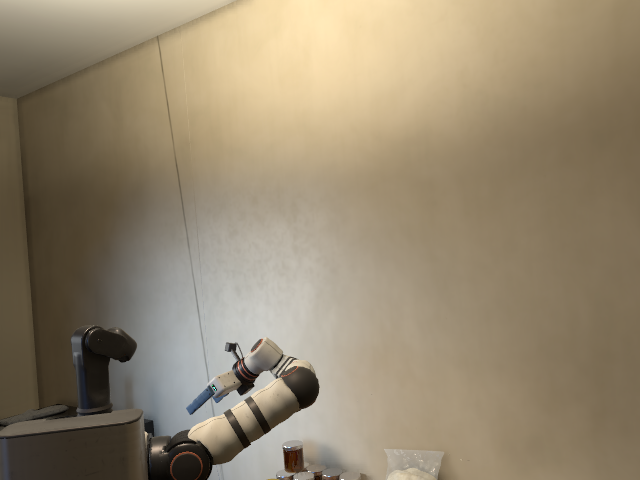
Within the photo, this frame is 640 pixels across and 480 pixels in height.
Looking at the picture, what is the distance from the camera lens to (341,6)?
73.32 inches

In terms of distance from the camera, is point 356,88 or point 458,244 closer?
point 458,244

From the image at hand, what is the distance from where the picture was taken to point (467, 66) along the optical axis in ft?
5.317

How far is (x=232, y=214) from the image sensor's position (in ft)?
7.168

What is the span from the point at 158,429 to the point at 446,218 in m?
1.611

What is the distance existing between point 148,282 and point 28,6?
115.0 cm

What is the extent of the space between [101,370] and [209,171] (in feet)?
4.105

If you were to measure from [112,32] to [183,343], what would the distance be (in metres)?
1.302

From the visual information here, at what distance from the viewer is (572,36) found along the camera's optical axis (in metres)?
1.456

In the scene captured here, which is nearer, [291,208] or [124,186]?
[291,208]

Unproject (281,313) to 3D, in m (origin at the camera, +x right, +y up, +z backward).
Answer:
(-0.138, -0.263, -2.058)

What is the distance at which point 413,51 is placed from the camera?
1.717m

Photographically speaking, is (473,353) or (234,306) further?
(234,306)

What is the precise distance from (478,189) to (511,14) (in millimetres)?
474

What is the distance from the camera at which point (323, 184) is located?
6.329 feet

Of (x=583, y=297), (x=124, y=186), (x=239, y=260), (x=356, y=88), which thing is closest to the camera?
(x=583, y=297)

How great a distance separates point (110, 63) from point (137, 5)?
1.878ft

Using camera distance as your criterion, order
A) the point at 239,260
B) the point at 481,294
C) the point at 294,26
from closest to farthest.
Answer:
the point at 481,294, the point at 294,26, the point at 239,260

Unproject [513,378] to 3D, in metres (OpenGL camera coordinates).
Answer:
(0.530, -0.379, -1.574)

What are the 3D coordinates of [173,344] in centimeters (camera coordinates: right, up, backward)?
(-61.5, -43.9, -241.5)

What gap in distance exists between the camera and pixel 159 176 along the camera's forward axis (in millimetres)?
2430

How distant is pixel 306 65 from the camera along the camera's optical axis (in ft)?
6.410

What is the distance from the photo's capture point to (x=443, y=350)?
1694 mm
